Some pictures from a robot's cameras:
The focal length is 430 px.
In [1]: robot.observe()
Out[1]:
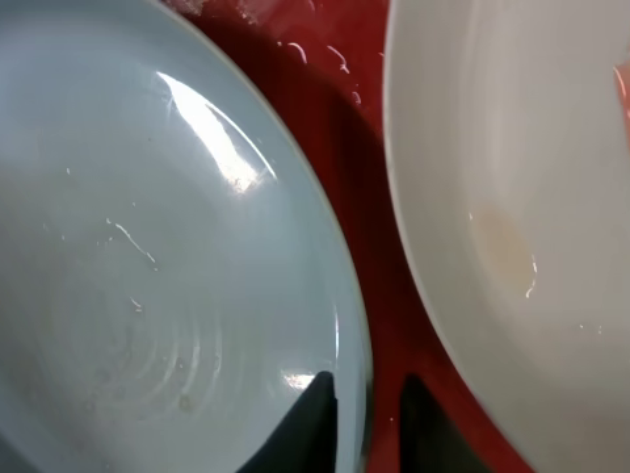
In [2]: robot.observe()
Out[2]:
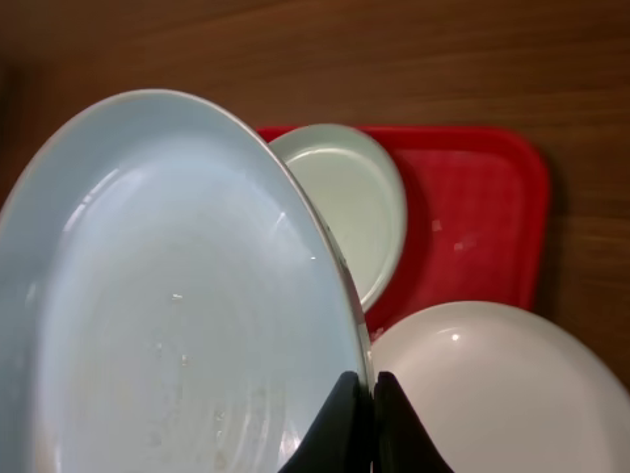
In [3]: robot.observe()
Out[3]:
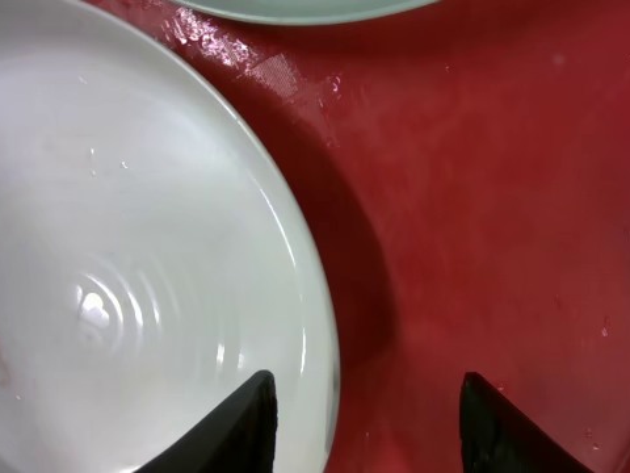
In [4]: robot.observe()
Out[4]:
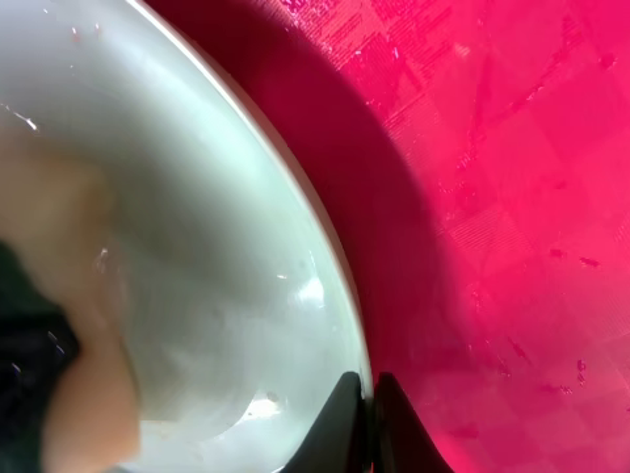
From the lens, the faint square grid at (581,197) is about 7.6 cm away.
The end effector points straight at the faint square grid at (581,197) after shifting 3.8 cm right and 4.6 cm up.
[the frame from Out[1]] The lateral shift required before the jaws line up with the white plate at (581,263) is 4.6 cm right.
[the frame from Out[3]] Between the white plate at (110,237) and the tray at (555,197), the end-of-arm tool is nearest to the tray.
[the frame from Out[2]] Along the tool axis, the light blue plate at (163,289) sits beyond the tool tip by 4.0 cm.
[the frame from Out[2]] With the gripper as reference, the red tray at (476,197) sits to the right.
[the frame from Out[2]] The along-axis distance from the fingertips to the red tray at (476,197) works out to 21.9 cm.
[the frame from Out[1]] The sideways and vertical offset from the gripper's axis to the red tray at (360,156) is 0.2 cm left and 4.6 cm up.
